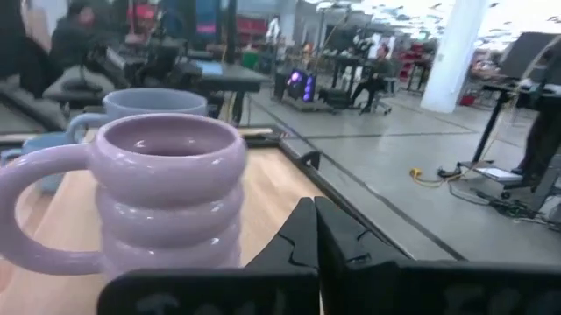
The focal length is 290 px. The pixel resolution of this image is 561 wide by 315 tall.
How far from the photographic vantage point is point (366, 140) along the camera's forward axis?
403.5 centimetres

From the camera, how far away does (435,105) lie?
538.9 cm

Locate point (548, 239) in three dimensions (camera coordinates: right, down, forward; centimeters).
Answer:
(213.4, 64.3, 225.2)

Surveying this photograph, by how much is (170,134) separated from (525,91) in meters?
3.35

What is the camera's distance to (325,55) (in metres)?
5.04

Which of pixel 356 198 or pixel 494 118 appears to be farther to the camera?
pixel 494 118

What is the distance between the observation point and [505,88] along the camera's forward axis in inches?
106.22

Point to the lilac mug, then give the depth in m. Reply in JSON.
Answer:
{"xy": [171, 201], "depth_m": 0.142}

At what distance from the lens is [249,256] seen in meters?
0.44

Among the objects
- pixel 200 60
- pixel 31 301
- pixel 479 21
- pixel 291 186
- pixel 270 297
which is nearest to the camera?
pixel 270 297

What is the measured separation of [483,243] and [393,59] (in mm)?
4064

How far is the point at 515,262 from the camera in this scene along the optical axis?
1941 mm

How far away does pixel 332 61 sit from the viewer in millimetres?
5097

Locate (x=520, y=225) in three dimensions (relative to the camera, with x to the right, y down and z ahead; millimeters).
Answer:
(2041, 568, 2401)

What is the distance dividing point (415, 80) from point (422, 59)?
0.42m

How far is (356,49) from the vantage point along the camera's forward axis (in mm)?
5065

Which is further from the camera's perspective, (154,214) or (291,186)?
(291,186)

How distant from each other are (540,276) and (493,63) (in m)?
6.50
